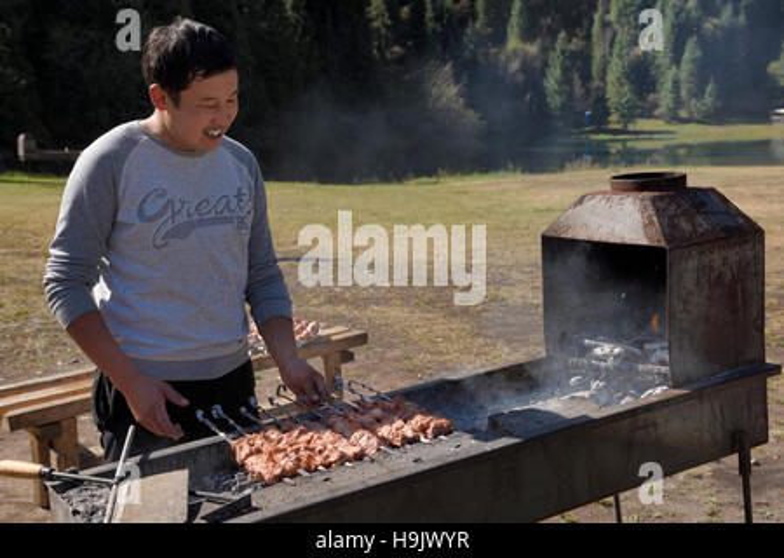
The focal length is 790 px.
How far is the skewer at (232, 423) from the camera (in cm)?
266.6
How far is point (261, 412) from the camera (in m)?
2.955
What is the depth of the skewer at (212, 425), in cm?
265.6
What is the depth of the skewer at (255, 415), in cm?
279.1
